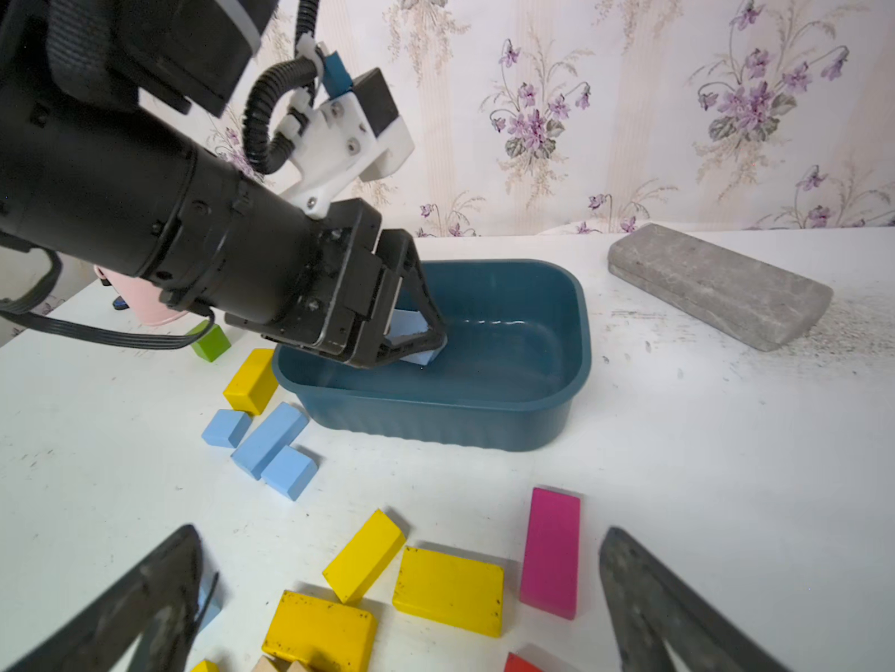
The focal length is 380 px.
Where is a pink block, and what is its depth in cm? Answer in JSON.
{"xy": [551, 558], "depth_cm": 21.8}
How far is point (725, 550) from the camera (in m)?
0.22
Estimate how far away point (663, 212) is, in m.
0.49
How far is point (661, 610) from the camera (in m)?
0.07
